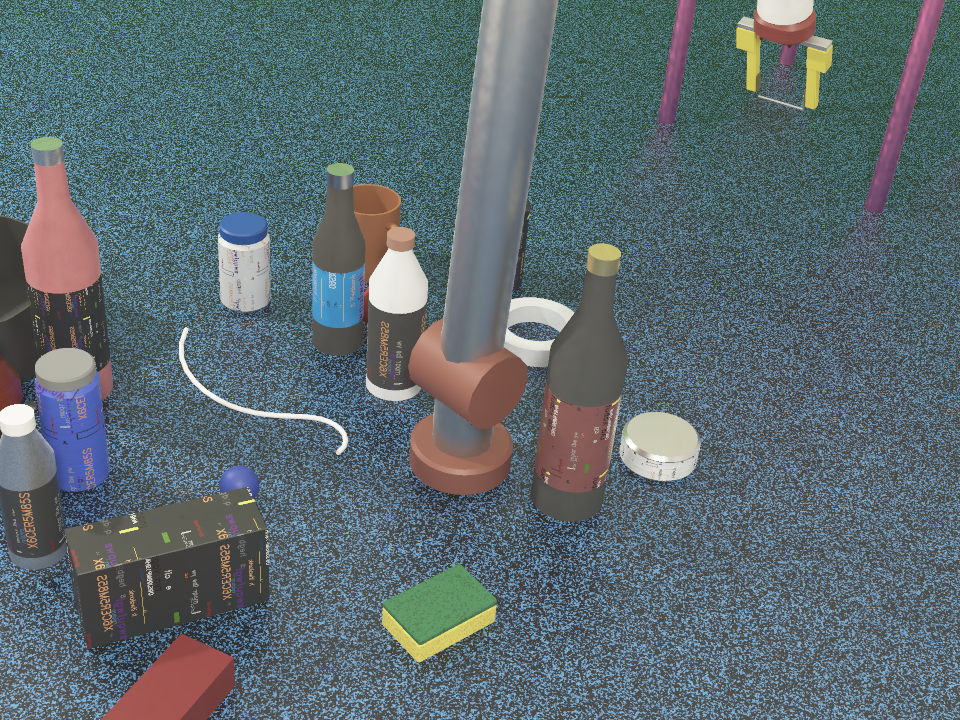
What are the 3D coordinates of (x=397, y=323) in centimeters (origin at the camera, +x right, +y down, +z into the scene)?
(-9.0, -4.0, 142.6)

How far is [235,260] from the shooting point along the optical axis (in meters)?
1.557

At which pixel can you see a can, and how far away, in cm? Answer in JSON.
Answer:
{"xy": [660, 446], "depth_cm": 140.4}

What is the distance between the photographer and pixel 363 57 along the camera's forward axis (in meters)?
2.259

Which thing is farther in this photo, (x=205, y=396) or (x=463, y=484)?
(x=205, y=396)

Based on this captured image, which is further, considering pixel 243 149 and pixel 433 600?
pixel 243 149

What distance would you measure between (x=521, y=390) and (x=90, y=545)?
1.476 ft

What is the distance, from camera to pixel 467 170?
1.197 meters

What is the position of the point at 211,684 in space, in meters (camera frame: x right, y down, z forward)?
(-0.225, 0.272, 1.100)

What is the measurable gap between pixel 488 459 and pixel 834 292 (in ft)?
2.089

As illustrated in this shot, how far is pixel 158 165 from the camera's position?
189.2 centimetres

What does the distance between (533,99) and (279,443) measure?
0.489m

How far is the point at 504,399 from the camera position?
1.325 metres

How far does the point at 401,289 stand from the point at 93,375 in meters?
0.334

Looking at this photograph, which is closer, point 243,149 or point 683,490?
point 683,490

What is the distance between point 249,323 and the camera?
1.590 metres

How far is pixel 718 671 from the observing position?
1.201 meters

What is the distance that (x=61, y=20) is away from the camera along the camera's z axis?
7.504 ft
